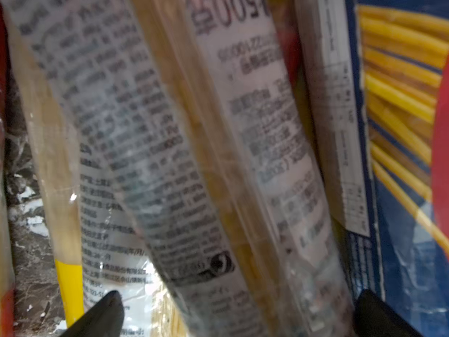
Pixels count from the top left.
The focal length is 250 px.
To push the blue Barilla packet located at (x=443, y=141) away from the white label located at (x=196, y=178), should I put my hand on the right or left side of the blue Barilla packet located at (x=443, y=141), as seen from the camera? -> left
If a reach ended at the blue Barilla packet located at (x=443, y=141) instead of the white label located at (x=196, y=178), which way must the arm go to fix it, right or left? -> left
